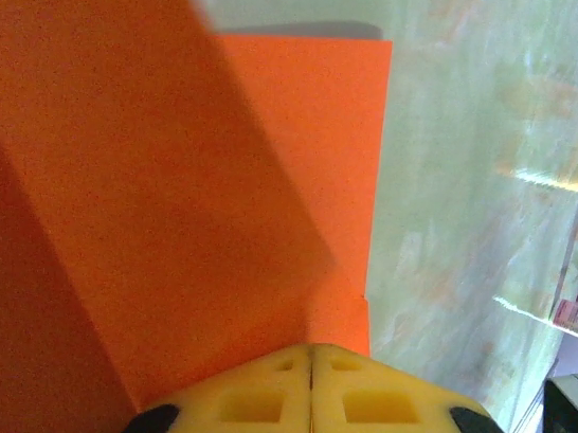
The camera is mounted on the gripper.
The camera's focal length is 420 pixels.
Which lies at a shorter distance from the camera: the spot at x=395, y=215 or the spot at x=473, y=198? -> spot at x=395, y=215
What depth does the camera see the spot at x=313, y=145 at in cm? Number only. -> 7.8
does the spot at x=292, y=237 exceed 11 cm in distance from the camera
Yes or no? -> No.
